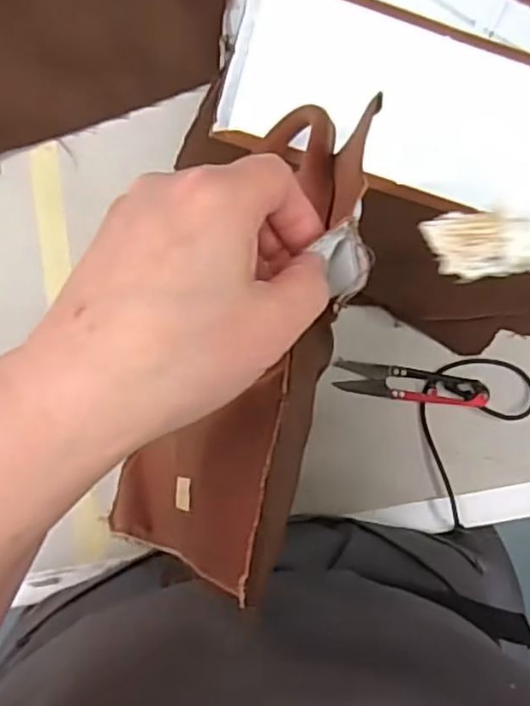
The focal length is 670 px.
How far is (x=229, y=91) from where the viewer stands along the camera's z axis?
0.425 meters

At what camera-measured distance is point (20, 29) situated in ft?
1.518

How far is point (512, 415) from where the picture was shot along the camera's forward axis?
454mm

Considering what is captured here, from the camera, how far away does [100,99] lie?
46.7 centimetres

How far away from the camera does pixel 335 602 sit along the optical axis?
303mm

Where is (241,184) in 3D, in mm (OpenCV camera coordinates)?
(-6, -57, 220)

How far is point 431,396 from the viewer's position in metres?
0.461

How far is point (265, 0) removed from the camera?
1.328 ft

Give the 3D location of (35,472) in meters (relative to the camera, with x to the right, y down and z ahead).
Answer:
(-0.061, 0.032, 0.202)

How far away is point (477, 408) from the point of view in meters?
0.456

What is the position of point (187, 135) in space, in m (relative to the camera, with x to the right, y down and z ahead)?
(-0.047, -0.147, 0.445)

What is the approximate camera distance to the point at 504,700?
0.241 metres
